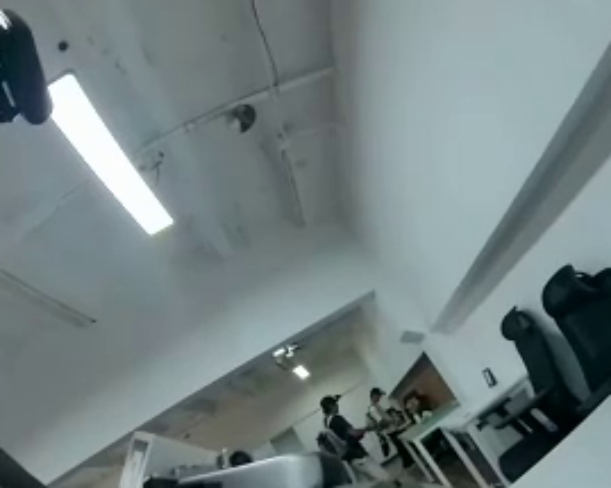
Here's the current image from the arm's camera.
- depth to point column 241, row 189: 296 centimeters
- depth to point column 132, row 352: 307 centimeters
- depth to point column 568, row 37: 70 centimeters
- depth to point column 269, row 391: 464 centimeters
